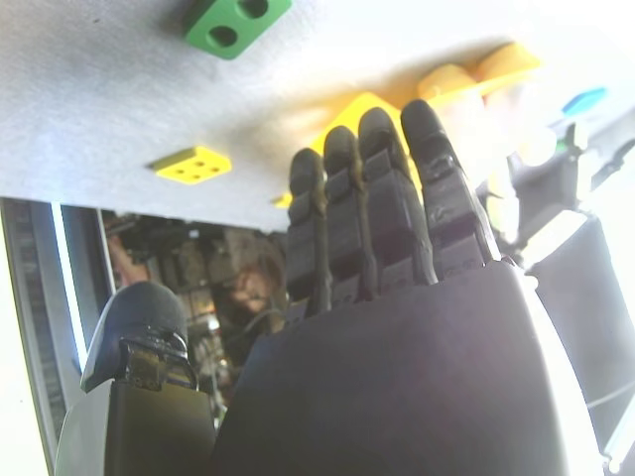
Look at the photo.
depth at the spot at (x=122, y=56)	0.145 meters
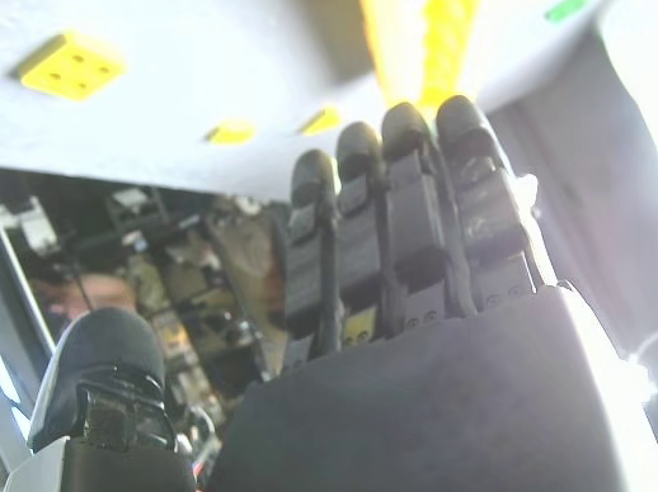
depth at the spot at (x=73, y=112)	0.293 meters
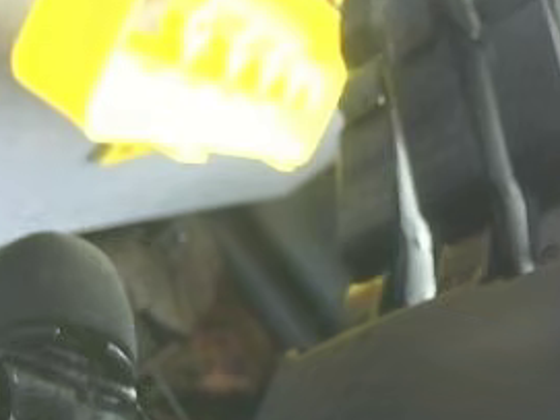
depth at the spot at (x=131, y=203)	0.543 meters
